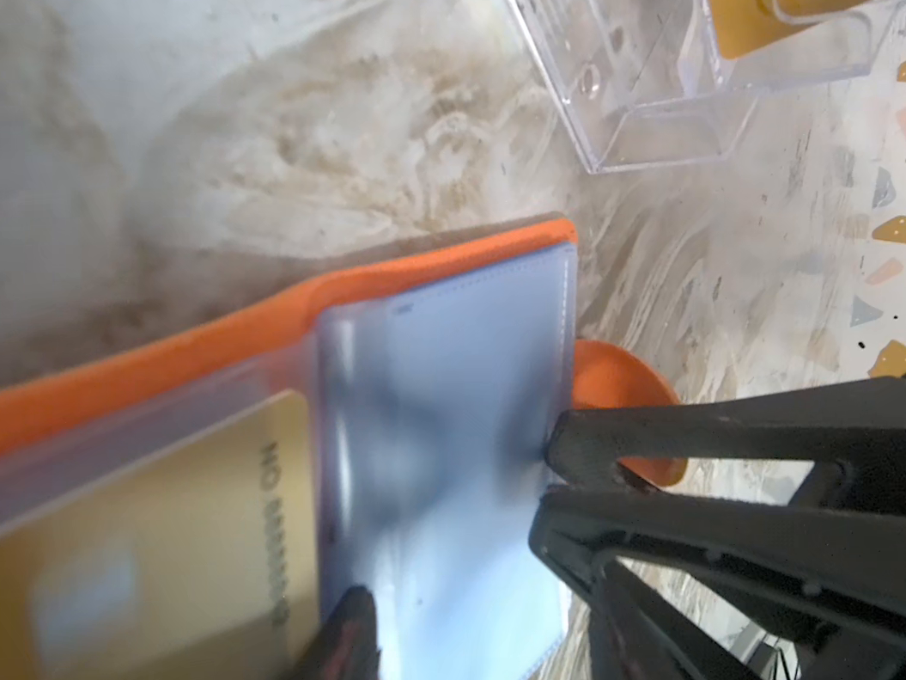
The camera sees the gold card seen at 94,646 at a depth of 0.057m.
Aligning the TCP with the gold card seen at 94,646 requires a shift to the left.
